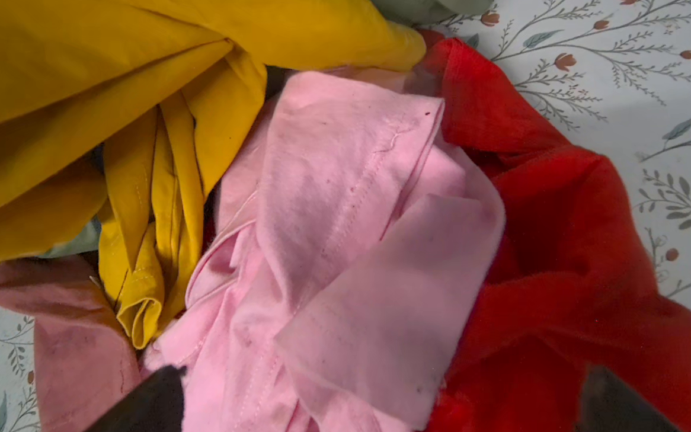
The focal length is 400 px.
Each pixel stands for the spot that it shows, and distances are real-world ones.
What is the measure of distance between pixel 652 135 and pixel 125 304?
1.113 feet

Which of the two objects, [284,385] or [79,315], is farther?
[79,315]

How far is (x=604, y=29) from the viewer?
27.6 cm

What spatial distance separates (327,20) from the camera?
0.612 ft

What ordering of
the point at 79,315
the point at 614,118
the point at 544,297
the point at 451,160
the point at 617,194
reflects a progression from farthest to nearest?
the point at 79,315 > the point at 614,118 > the point at 451,160 > the point at 617,194 > the point at 544,297

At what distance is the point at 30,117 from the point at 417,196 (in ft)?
0.536

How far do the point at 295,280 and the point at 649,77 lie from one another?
0.904 ft

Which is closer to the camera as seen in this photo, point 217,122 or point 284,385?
point 284,385

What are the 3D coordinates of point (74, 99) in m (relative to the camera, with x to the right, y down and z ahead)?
(-0.114, -0.048, 0.178)

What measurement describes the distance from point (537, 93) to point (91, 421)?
0.374 m

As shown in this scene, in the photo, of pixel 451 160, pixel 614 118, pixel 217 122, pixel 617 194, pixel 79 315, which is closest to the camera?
pixel 617 194

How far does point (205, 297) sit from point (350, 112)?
0.107 metres

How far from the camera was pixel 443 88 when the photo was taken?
260 mm

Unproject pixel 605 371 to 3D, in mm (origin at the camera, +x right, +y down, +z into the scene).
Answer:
(59, 33, 90)

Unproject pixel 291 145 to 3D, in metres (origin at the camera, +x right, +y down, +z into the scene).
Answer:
(-0.025, -0.032, 0.189)

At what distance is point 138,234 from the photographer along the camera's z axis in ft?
0.786

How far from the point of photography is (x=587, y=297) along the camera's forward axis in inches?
4.48

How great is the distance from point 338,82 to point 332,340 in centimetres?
12.0

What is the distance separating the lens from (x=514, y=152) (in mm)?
225

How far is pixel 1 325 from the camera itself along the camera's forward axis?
39.5 centimetres

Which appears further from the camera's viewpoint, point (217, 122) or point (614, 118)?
point (614, 118)

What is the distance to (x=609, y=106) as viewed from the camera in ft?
0.848

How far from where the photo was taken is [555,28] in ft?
0.955
